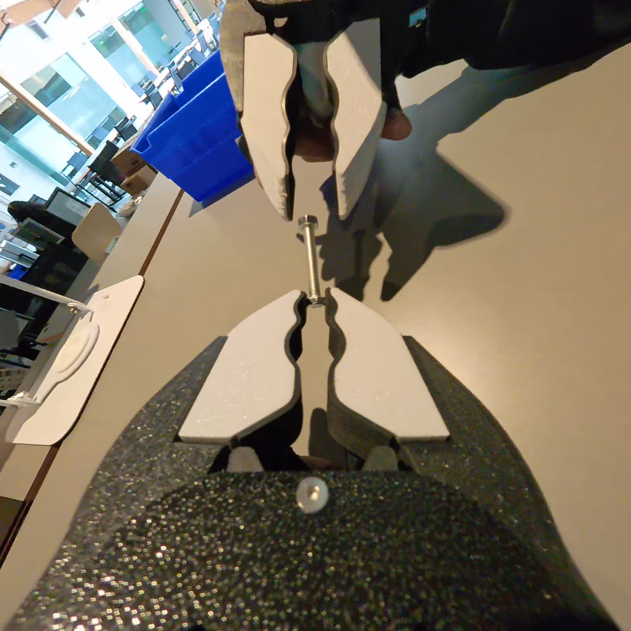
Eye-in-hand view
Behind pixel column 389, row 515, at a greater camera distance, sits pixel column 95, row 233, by 62.2 inches.
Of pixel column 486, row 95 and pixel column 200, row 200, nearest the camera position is pixel column 486, row 95.
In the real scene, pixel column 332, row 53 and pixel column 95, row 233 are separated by 80.9 inches, point to point.
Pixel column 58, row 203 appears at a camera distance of 78.2 inches.
